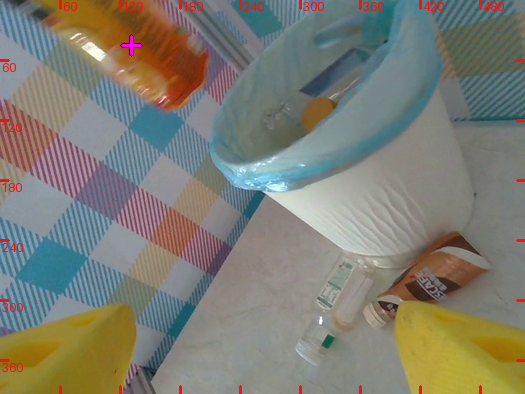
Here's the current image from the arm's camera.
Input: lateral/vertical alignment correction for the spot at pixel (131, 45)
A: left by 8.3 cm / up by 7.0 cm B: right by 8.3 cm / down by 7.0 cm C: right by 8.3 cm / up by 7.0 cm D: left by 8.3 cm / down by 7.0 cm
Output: A: left by 8.3 cm / up by 7.0 cm
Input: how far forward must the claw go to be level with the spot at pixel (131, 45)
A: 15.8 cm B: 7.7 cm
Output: A: 15.8 cm
